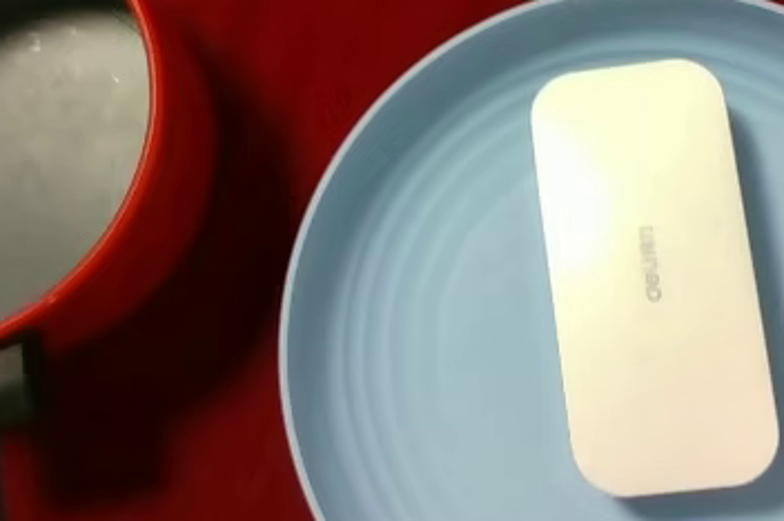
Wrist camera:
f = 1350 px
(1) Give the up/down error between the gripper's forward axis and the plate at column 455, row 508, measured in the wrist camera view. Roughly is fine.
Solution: down 20 cm
